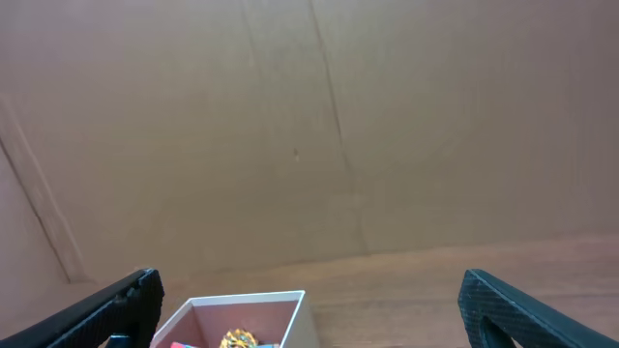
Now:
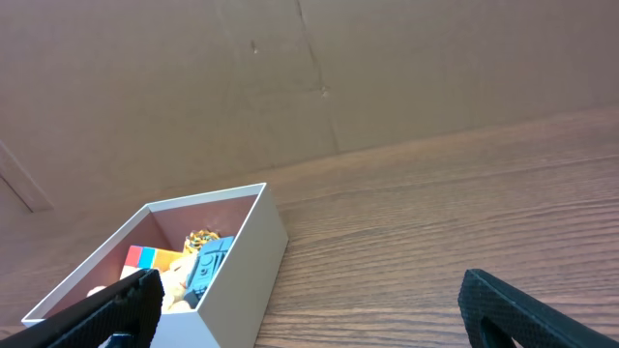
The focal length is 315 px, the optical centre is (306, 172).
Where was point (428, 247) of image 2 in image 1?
out of view
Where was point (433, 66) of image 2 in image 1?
[459, 182]
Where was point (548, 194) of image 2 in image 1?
hidden
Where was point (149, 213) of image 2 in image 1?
[191, 307]
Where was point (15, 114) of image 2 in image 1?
[81, 194]
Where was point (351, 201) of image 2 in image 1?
[381, 311]
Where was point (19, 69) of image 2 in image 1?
[95, 158]
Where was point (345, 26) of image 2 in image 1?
[378, 145]
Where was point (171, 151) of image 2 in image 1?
[210, 238]
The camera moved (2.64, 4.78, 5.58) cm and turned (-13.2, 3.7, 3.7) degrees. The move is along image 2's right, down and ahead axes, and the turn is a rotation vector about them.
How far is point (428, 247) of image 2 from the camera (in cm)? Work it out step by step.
In image 1: out of view, so can't triangulate
Depth ≈ 34.6 cm
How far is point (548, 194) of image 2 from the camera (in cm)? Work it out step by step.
In image 1: hidden, so can't triangulate
Depth ≈ 36.7 cm
